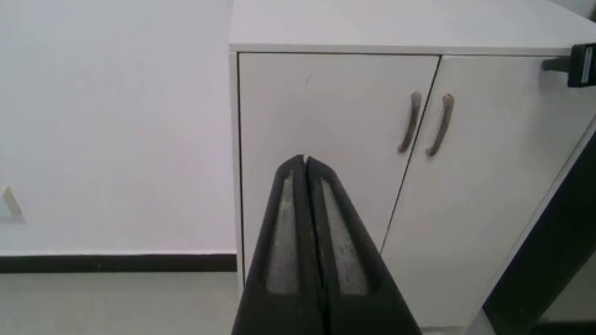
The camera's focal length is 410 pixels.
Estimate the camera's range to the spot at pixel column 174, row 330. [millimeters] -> 945 mm from the camera.
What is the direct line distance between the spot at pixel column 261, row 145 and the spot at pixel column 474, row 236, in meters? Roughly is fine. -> Estimated: 0.41 m.
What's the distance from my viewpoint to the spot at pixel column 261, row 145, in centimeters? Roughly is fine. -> It's roughly 52 cm from the lens.
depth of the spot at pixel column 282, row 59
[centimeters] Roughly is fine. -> Around 46 cm.
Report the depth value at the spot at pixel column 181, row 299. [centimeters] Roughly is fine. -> Approximately 101 cm.
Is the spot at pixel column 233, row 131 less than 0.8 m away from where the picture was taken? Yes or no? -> Yes
